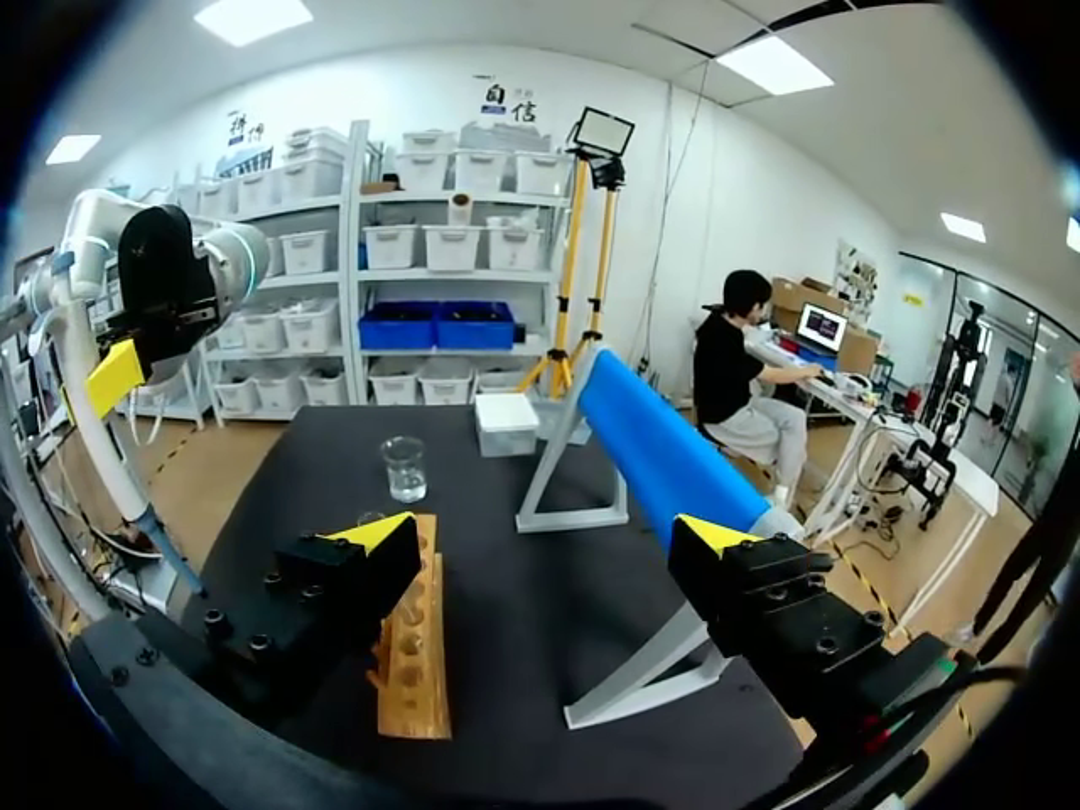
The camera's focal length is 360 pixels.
Query: Could you tell me the width of the white box? Give it in millimetres.
Result: 110
